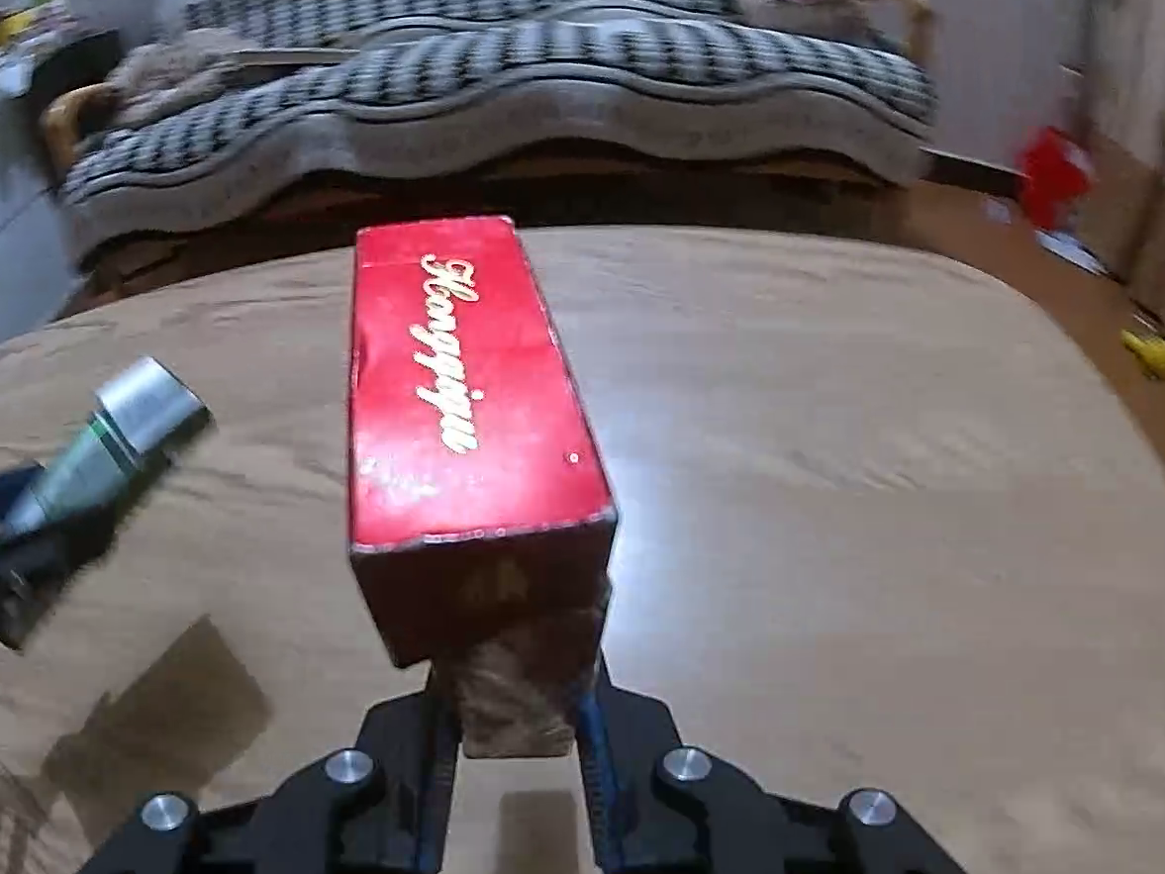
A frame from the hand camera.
How wide is the red cigarette pack near <484, 520>, so I know how far to open the claw? In inches, please. Roughly is fine.
1 inch
How far away does the red cigarette pack near <484, 520> sit from the point where this was shot? In inches, please. Roughly is fine.
2 inches
